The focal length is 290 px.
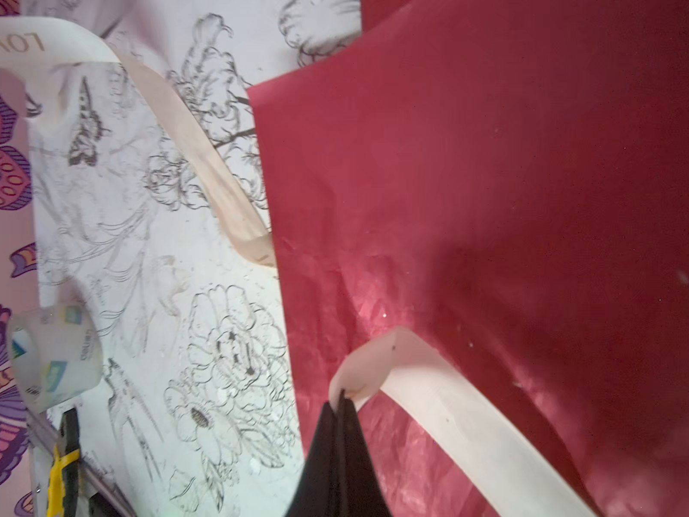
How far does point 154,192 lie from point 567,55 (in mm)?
281

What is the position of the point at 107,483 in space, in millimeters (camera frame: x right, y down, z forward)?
(-299, 265, 362)

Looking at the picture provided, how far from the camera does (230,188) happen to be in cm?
20.5

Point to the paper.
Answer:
(511, 201)

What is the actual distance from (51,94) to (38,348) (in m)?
0.251

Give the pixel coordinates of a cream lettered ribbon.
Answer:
(445, 403)

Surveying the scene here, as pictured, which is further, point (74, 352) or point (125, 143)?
point (74, 352)

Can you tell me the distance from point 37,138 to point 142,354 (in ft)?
0.910

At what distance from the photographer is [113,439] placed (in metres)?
0.339

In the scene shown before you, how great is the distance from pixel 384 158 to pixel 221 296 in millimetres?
160

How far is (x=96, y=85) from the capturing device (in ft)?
0.859

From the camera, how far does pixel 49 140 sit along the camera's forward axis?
315 millimetres

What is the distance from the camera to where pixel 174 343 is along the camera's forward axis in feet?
0.852

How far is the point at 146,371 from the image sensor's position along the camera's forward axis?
0.941ft

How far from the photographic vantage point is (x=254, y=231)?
0.200 metres

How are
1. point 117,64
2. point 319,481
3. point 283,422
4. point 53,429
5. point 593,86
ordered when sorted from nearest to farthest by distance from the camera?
1. point 319,481
2. point 593,86
3. point 283,422
4. point 117,64
5. point 53,429

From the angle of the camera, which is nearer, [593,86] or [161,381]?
[593,86]

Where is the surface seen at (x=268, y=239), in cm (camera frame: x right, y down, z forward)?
(-5.2, -1.2, 19.5)

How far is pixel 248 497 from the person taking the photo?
0.242m
